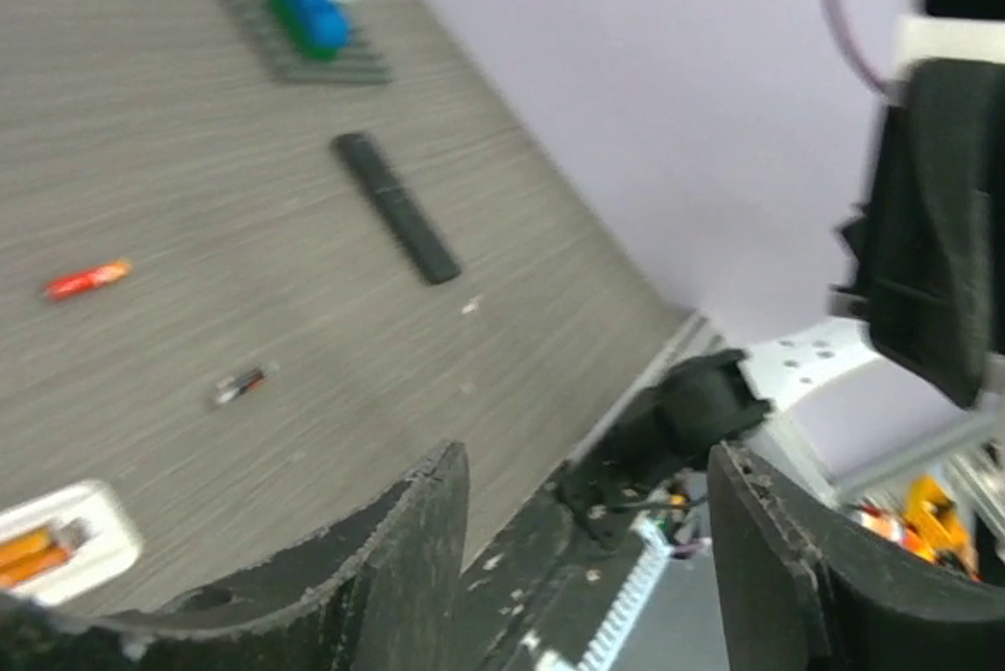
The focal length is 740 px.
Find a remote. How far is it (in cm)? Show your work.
Position in the image: (385, 189)
Opposite edges: (346, 134), (448, 281)
Size in pixels = √((448 − 346)² + (281 − 134)²) = 179 px
True size ≈ 15.2 cm
Distance = focal length × true size / size in pixels = 740 × 15.2 / 179 = 62.8 cm
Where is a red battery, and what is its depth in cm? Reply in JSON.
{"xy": [112, 273], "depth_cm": 42.5}
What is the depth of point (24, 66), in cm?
46.3
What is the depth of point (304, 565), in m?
0.084
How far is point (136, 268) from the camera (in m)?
0.449
